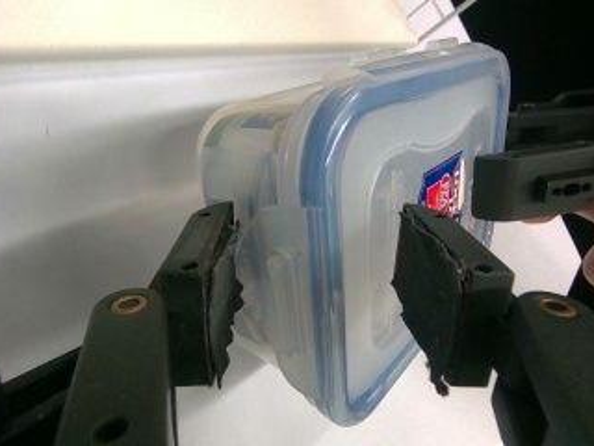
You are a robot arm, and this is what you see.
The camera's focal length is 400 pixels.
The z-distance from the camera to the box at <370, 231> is 4.2 in.
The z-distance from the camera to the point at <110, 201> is 5.6 in.
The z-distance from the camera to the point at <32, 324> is 4.6 in.
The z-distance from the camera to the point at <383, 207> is 4.4 in.
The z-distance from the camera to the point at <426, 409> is 8.4 in.
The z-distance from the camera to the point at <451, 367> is 3.1 in.
